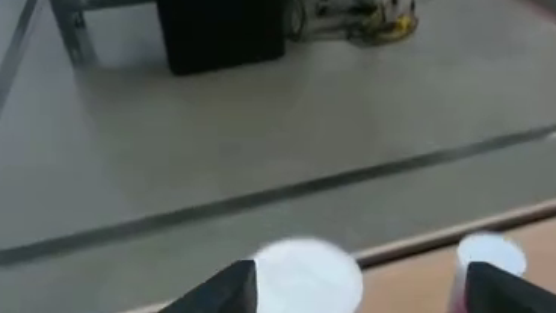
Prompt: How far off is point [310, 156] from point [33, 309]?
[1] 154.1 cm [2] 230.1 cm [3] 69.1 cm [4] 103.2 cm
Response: [4] 103.2 cm

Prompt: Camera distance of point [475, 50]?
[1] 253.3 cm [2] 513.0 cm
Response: [1] 253.3 cm

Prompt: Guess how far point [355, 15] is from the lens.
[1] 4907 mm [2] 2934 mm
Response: [2] 2934 mm

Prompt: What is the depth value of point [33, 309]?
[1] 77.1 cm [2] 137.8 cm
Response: [2] 137.8 cm

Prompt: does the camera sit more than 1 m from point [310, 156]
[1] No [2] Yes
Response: [2] Yes

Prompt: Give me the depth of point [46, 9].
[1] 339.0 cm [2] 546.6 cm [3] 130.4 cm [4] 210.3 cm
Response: [1] 339.0 cm

